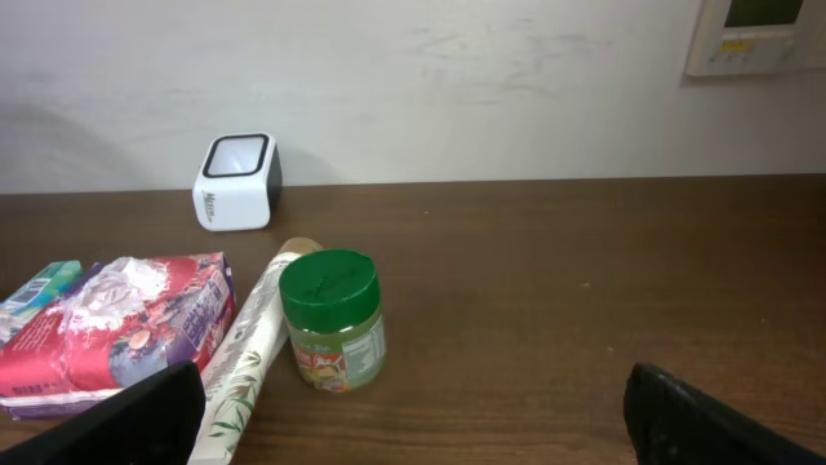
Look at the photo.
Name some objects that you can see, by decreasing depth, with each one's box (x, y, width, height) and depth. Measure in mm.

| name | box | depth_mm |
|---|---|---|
| white wall thermostat | [687, 0, 139, 76] | 516 |
| white wall thermostat | [192, 133, 89, 98] | 499 |
| teal package | [0, 261, 81, 88] | 360 |
| red purple package | [0, 253, 235, 165] | 292 |
| green lidded jar | [279, 249, 107, 142] | 263 |

